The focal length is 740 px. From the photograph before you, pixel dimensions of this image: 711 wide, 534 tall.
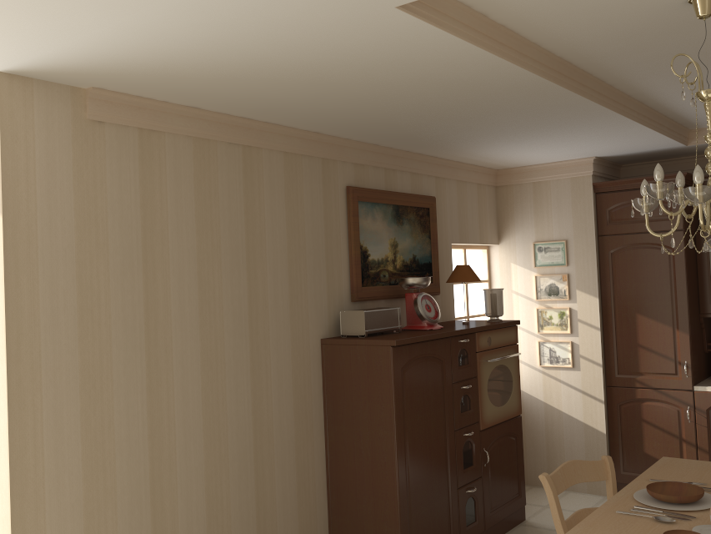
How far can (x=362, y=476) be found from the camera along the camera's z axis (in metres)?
3.97

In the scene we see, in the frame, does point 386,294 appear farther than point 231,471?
Yes

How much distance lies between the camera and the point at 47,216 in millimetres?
2865

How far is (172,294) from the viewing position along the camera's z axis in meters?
3.33

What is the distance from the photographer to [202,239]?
137 inches

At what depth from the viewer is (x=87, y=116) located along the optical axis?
3.01 m

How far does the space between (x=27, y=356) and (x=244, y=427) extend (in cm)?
120

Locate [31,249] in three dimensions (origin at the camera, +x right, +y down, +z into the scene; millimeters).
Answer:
(-1234, -68, 2806)

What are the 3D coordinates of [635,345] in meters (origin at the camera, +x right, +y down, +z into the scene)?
(2.03, 0.56, 5.36)

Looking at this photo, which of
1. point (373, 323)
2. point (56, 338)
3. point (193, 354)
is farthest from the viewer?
point (373, 323)

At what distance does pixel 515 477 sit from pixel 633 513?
2293 mm

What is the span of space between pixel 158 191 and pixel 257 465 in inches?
56.8

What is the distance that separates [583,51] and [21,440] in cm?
274

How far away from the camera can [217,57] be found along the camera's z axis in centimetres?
268

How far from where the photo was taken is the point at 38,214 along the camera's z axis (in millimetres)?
2837

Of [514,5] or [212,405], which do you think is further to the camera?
[212,405]

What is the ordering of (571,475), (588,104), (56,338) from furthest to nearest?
(588,104)
(571,475)
(56,338)

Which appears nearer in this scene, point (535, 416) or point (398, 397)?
point (398, 397)

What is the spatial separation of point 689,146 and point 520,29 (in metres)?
2.89

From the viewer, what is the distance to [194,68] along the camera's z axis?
9.23 feet

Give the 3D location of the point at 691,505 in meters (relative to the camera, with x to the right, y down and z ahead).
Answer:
(1.25, 0.88, 2.77)

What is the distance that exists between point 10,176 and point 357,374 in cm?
201

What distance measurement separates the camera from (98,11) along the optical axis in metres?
2.19
